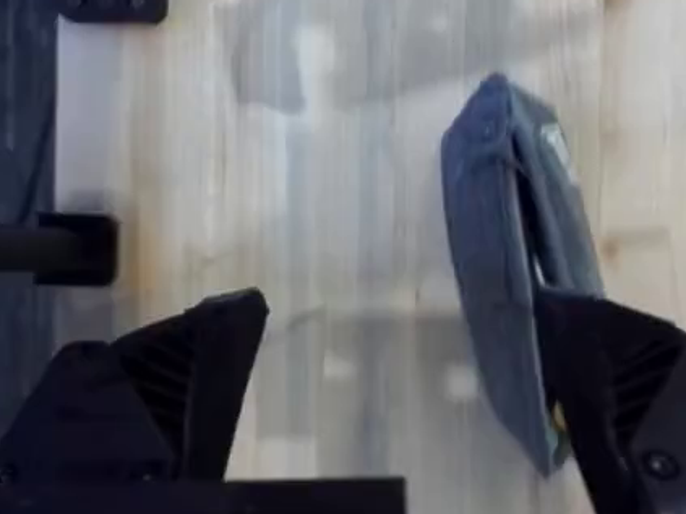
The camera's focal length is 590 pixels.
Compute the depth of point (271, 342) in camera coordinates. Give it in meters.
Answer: about 0.393 m
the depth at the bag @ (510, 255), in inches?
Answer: about 11.7 in
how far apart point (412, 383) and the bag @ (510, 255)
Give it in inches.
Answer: about 5.1 in
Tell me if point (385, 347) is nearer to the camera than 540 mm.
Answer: yes
